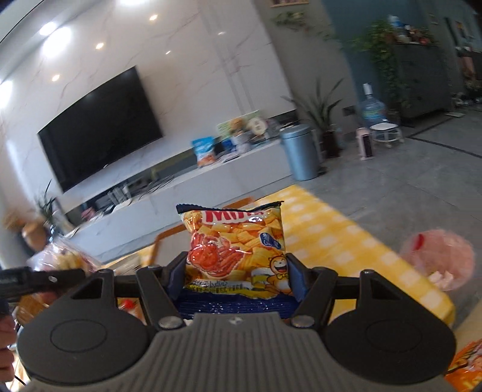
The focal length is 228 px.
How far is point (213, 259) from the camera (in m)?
0.119
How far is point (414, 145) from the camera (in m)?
1.482
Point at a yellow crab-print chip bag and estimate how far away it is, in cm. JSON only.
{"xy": [236, 247], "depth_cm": 12.3}
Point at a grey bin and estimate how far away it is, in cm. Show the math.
Location: (300, 152)
Opposite edges: (292, 126), (310, 179)
Apparent span = √((310 - 292)² + (179 - 126)²) = 56 px
Physical span ≈ 42.3 cm
Depth = focal length × physical span / apparent span = 228 × 42.3 / 56 = 172.2 cm
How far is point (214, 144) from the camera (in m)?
1.947
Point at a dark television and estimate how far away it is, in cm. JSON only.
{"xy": [99, 126], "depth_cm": 164.3}
